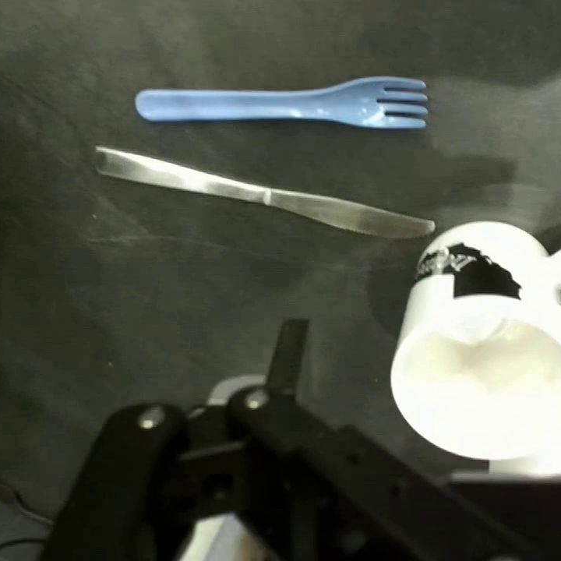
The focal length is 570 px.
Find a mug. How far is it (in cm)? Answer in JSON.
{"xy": [486, 365], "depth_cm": 33.4}
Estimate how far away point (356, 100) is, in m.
0.312
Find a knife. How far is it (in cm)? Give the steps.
Location: (348, 215)
Opposite edges: (95, 159), (428, 233)
Size in pixels = √((428 − 95)² + (233 − 159)²) = 341 px
Real size ≈ 21.6 cm
Depth = focal length × real size ÷ size in pixels = 570 × 21.6 ÷ 341 = 36.1 cm
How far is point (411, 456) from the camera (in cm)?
42.9
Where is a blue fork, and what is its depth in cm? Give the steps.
Location: (368, 102)
Opposite edges: (135, 102), (421, 102)
Size in pixels = 421 − 135 = 286 px
Real size ≈ 16.9 cm
Depth = focal length × real size ÷ size in pixels = 570 × 16.9 ÷ 286 = 33.7 cm
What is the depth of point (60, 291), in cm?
41.9
